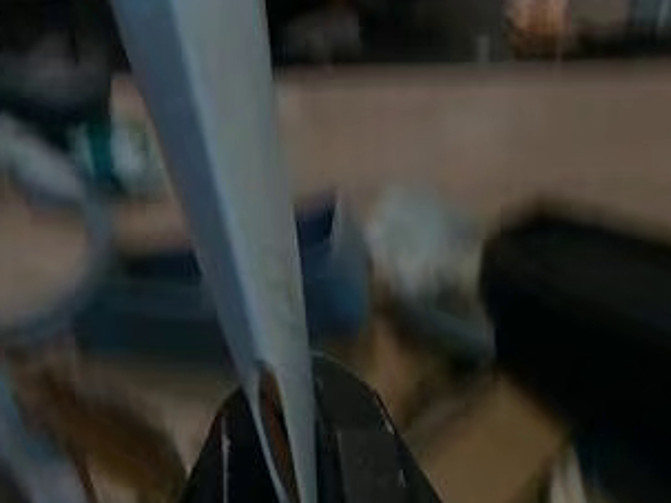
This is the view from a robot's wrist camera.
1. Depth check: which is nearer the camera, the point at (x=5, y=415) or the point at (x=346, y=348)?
The point at (x=5, y=415)
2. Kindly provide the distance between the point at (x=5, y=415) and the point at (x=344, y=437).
16.6 centimeters
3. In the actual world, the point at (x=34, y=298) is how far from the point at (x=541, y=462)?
17.6 centimeters
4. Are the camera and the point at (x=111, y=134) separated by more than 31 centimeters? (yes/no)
Yes
